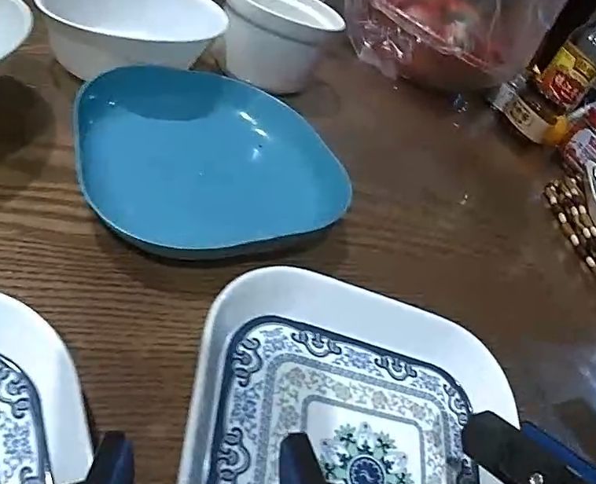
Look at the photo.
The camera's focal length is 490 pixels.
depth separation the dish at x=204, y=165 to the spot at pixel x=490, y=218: 11.0 cm
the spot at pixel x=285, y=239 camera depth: 19.5 cm
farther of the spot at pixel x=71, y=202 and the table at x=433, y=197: The table at x=433, y=197
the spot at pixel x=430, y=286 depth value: 25.7 cm
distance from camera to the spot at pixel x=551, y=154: 58.1 cm
